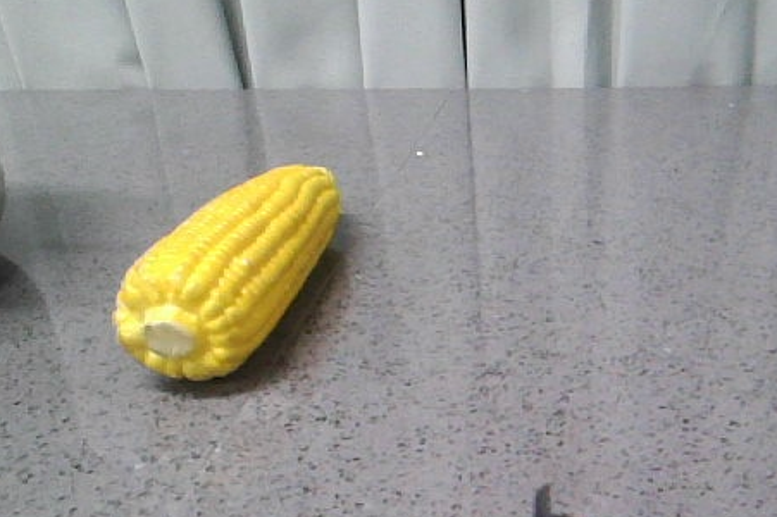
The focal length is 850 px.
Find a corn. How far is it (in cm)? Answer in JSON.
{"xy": [205, 293], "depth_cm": 28.6}
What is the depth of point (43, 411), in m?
0.296
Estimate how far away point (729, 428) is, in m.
0.277
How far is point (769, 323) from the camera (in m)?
0.339
